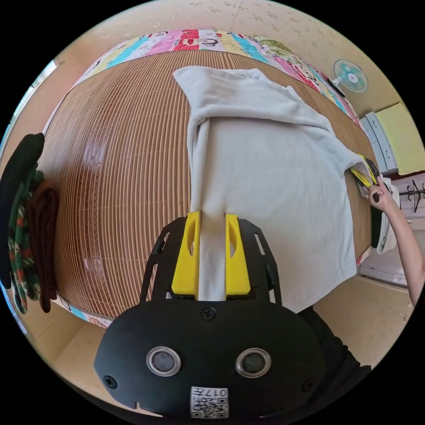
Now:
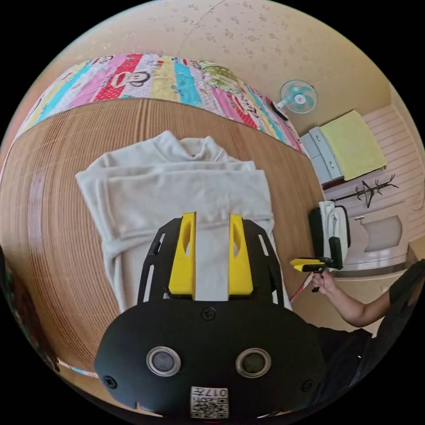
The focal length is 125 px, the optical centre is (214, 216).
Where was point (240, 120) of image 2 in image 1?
[304, 81]
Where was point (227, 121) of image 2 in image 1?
[294, 79]
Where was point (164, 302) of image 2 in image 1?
on the gripper
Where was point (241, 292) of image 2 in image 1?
on the gripper
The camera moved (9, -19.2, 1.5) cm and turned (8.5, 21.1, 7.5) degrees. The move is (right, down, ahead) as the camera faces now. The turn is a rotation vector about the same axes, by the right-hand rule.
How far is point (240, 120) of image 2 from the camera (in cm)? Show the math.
Match in image 1: (304, 81)
Lens distortion: too large to triangulate
Depth ≈ 50.1 cm
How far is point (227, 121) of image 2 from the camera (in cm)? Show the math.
Match in image 1: (294, 79)
Lens distortion: too large to triangulate
Depth ≈ 44.5 cm
